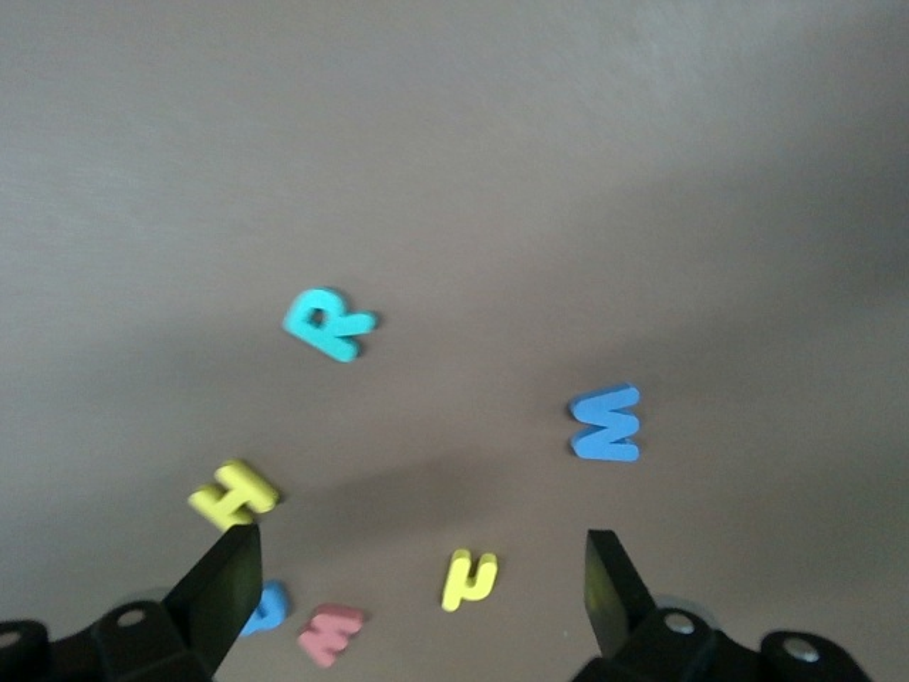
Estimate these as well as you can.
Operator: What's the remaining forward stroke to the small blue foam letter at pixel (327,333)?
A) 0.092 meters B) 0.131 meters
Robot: A) 0.092 meters
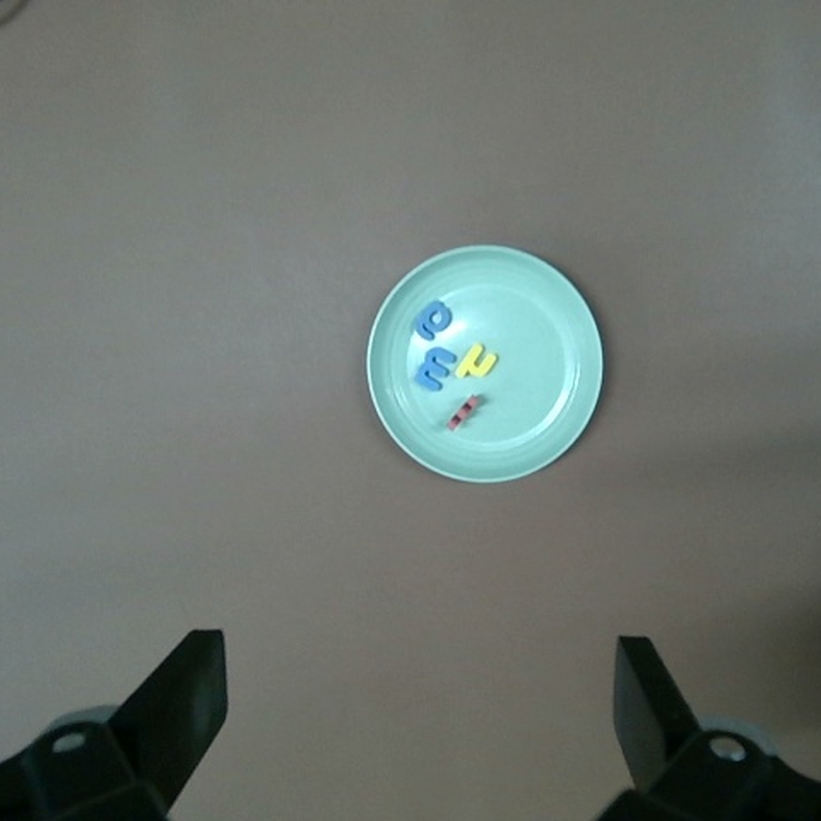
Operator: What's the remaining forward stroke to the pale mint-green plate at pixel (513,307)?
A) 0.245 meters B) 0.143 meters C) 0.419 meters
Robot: C) 0.419 meters
